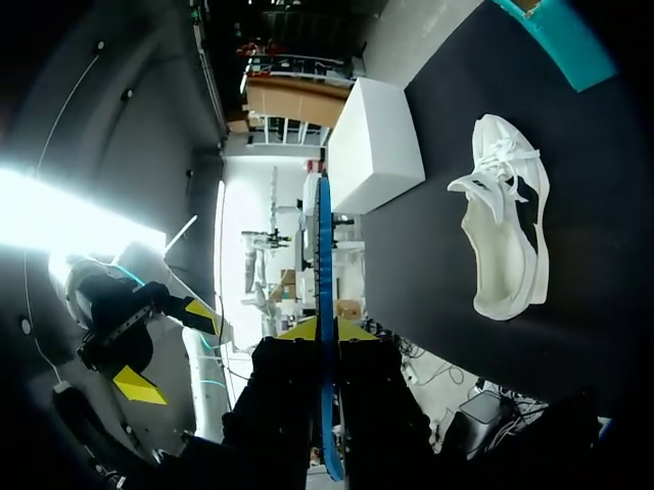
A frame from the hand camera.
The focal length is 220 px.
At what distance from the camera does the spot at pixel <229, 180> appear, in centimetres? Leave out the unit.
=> 455.5
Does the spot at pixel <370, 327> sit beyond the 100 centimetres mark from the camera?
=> yes
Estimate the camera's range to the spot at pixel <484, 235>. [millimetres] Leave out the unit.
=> 207
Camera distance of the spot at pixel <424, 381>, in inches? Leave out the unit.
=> 53.9
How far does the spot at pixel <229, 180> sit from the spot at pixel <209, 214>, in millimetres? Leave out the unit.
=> 939
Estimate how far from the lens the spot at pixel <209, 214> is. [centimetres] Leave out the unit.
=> 429.6
